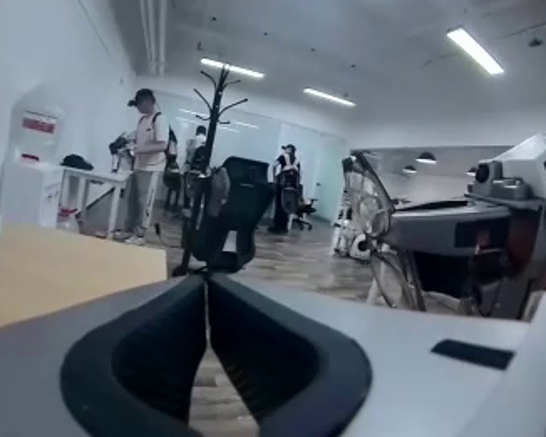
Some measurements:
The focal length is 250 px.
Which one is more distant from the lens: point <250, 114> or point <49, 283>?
point <250, 114>
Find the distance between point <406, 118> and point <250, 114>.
~10.1 ft
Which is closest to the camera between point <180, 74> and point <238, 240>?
point <238, 240>
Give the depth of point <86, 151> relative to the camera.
~7.5 ft
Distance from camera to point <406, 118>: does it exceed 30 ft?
no
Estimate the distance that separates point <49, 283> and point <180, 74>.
~15.0 ft
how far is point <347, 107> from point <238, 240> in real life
~14.3 ft
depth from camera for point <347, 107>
~16.3 ft
